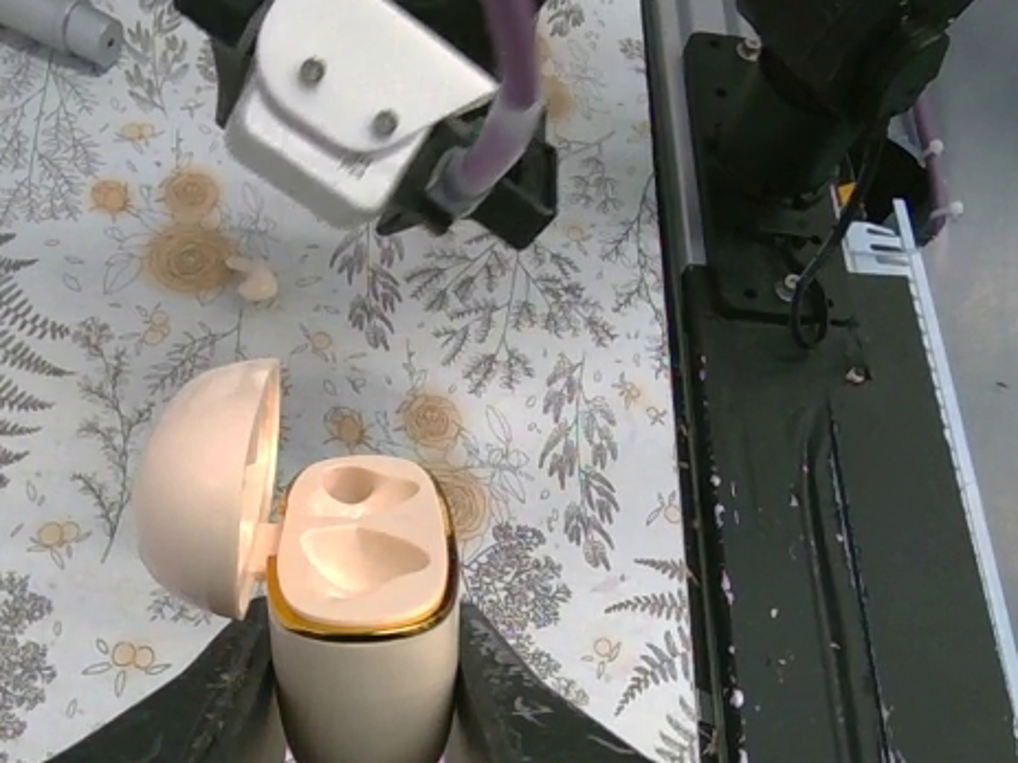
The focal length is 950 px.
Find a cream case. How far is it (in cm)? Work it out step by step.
Position in the image: (357, 559)
Opposite edges: (183, 387), (447, 727)
Span in the image = sqrt((447 - 183)^2 + (727 - 387)^2) = 430 px
Physical span ≈ 5.4 cm
Distance = focal length * physical span / span in the image = 950 * 5.4 / 430 = 11.9 cm
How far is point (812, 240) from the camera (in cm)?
48.7
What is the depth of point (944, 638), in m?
0.403
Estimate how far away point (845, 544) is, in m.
0.421
